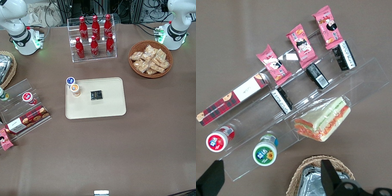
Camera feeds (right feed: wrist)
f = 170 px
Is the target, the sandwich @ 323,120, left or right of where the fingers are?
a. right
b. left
a. right
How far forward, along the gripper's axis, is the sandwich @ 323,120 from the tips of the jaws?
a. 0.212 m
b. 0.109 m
a. 0.212 m
